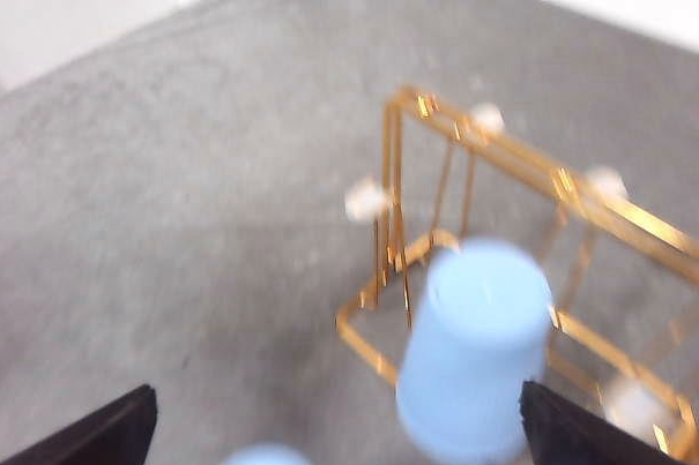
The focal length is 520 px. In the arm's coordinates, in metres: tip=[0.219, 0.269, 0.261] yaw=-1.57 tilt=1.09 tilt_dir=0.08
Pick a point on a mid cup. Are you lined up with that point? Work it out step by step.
Mid cup: pixel (474, 352)
Spot straight below the gripper: below the image
Offset right in the image: about 0.048 m
Offset up in the image: about 0.072 m
Image right, in the arm's axes = (cos(yaw), sin(yaw)) = (cos(-1.57), sin(-1.57)) = (0.001, -1.000)
Image up, in the arm's axes = (-sin(yaw), cos(yaw)) = (1.000, 0.001)
Move = offset right * image right + offset up * image up = 0.048 * (0.001, -1.000) + 0.072 * (1.000, 0.001) = (0.072, -0.048) m
Target = tip + move = (0.219, 0.269) + (0.072, -0.048) = (0.291, 0.221) m
Length of the move = sqrt(0.072^2 + (-0.048)^2) = 0.087 m
Lined up (within 0.02 m)? 0.087 >= 0.02, so no
